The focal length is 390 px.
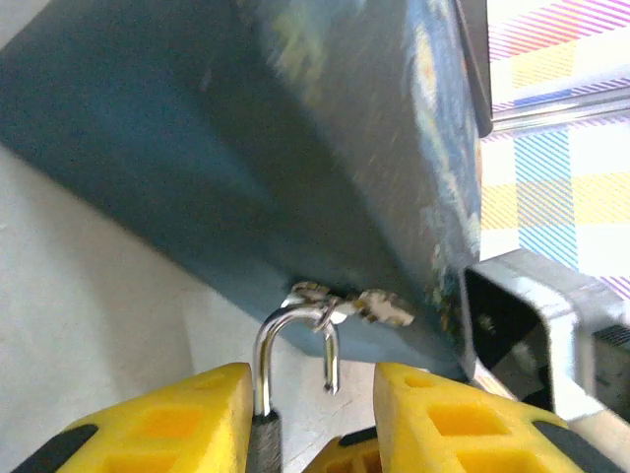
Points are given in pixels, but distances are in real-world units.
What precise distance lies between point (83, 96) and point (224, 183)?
0.028 m

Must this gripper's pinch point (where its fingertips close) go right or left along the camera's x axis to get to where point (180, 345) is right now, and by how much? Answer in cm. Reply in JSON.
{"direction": "left", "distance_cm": 4.2}

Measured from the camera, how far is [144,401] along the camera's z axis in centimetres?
7.1

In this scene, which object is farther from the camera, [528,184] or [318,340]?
[528,184]

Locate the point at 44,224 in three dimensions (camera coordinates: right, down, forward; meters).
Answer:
(-0.062, -0.003, 0.089)

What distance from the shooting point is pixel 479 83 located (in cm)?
31.5

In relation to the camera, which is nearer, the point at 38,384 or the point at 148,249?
the point at 38,384

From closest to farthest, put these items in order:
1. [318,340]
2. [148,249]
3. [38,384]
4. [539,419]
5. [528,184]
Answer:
[539,419], [38,384], [148,249], [318,340], [528,184]

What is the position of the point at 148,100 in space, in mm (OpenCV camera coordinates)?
(-26, -22, 62)

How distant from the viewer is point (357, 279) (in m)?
0.098

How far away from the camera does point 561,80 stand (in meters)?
0.633

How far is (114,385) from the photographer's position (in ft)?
0.336

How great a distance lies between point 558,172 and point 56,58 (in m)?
0.799

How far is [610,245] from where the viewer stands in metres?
0.626

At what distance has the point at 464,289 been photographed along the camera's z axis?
135 millimetres

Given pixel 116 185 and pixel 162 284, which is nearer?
pixel 116 185

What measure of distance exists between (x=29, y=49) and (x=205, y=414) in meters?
0.068

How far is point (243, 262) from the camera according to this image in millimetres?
108

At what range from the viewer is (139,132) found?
2.73 inches

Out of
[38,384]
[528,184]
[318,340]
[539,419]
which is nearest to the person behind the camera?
[539,419]

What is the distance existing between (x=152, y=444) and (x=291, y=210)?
0.048m

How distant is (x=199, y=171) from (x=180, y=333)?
66 mm

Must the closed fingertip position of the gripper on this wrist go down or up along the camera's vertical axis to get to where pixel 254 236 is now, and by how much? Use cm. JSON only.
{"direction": "up", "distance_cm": 3.6}

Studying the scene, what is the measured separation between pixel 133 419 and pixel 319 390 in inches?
5.68

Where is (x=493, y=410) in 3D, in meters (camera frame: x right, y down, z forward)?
(0.032, 0.030, 0.067)

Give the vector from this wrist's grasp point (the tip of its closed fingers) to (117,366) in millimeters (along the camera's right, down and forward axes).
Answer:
(-52, -1, 10)

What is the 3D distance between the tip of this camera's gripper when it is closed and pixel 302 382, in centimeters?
9.7
